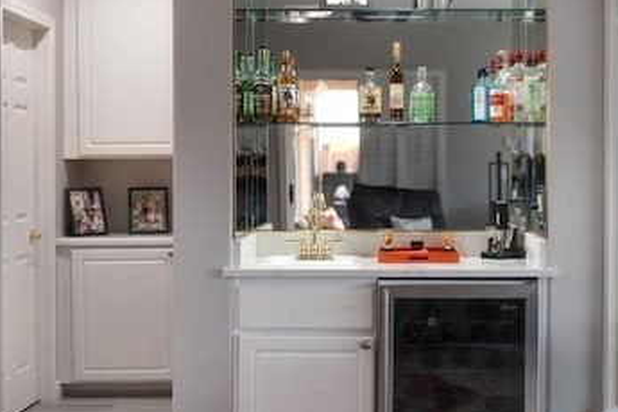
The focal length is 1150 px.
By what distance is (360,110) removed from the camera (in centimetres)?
460

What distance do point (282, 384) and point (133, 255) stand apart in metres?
2.36

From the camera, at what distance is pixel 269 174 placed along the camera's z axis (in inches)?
184

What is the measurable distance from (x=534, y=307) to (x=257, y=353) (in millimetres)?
1011

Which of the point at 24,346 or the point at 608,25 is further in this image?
the point at 24,346

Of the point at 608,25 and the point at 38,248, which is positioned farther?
the point at 38,248

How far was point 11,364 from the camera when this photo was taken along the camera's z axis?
5876 millimetres

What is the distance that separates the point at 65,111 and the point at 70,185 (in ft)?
1.37

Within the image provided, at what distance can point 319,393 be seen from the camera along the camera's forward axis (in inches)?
163

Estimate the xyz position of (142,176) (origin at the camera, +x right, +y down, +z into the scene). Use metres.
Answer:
(-0.94, -0.17, 6.57)

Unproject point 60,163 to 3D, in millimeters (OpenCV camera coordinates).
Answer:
(-1357, -229, 6404)

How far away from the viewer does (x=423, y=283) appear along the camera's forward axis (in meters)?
4.07

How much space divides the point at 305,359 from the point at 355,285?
32cm

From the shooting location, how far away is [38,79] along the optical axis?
622 centimetres

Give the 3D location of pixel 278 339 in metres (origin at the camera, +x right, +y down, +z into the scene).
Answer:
(-0.11, 0.48, 4.15)

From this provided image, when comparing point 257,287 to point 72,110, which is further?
point 72,110

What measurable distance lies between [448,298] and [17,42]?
2.92 m

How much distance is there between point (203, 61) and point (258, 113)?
0.37 meters

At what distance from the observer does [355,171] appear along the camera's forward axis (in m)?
4.67

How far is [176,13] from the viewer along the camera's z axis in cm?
420

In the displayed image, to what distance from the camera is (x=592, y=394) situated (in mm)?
4133
